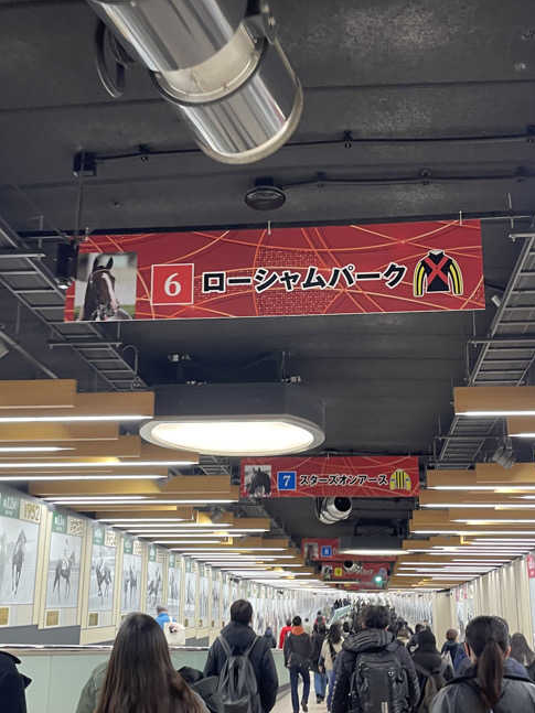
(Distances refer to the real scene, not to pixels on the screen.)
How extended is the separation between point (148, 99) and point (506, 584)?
2199cm

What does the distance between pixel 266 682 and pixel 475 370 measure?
392cm

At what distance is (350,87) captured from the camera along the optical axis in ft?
16.7

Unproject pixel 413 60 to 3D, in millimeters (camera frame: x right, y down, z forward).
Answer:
(808, -1647, 4834)

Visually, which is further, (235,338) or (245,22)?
(235,338)

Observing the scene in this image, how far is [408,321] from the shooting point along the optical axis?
877cm

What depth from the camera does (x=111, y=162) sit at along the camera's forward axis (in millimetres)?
5922

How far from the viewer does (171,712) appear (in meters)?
2.85

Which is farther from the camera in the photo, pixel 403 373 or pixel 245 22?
pixel 403 373

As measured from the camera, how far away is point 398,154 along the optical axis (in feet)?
19.1

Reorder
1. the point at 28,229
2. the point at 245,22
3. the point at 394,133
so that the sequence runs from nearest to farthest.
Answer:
the point at 245,22 → the point at 394,133 → the point at 28,229

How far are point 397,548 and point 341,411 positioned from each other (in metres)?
10.5

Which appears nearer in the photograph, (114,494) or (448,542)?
(114,494)

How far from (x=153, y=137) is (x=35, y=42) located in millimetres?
1137

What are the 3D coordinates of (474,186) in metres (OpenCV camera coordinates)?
(1.47, -1.20, 6.17)

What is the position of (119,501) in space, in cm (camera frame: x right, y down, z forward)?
(-263, 259, 1539)

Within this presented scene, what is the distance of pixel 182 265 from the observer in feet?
18.2

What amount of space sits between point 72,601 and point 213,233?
12502 mm

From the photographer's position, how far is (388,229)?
5.36 metres

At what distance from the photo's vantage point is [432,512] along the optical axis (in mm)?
16305

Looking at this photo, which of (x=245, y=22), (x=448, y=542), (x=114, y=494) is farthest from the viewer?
(x=448, y=542)

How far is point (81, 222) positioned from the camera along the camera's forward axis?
6817 millimetres

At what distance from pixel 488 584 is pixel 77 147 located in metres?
25.1
